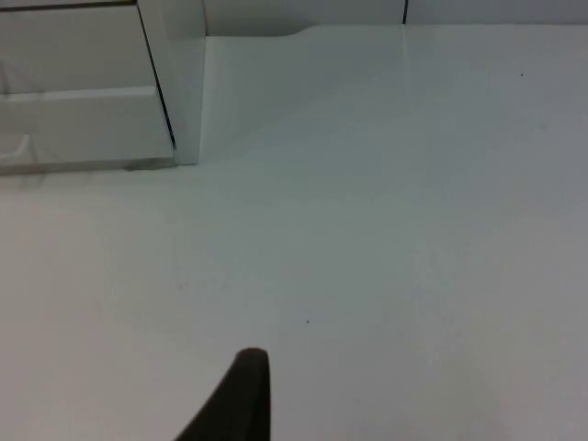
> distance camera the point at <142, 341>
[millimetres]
About 442 mm.
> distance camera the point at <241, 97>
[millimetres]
About 630 mm.
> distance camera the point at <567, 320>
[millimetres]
About 429 mm.
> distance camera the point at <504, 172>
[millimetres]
About 530 mm.
